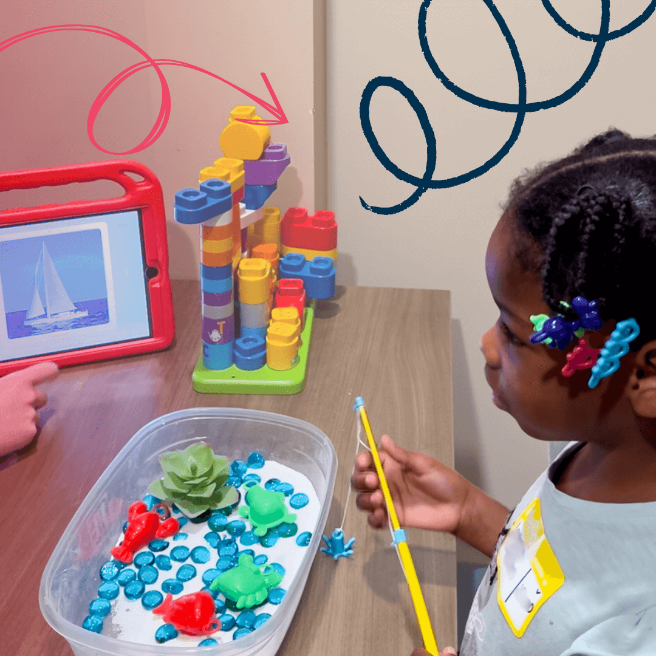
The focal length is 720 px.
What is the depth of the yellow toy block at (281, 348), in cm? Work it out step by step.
Edge pixels: (283, 322), (283, 370)
Physical size ≈ 5.5 cm
Size in pixels = 370 − 322 = 48 px
Depth = focal length × physical size ÷ size in pixels = 720 × 5.5 ÷ 48 = 82.5 cm
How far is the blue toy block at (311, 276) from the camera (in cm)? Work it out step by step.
Edge pixels: (279, 276), (335, 276)
Physical size ≈ 7.3 cm
Size in pixels = 335 − 279 = 56 px
Depth = focal length × physical size ÷ size in pixels = 720 × 7.3 ÷ 56 = 93.9 cm
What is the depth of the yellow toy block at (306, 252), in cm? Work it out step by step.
Edge pixels: (281, 252), (337, 255)
Physical size ≈ 7.7 cm
Size in pixels = √((337 − 281)² + (255 − 252)²) = 56 px
Depth = focal length × physical size ÷ size in pixels = 720 × 7.7 ÷ 56 = 99.0 cm
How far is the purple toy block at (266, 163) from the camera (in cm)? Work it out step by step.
Edge pixels: (244, 162), (290, 162)
Physical size ≈ 5.6 cm
Size in pixels = 290 − 244 = 46 px
Depth = focal length × physical size ÷ size in pixels = 720 × 5.6 ÷ 46 = 87.7 cm
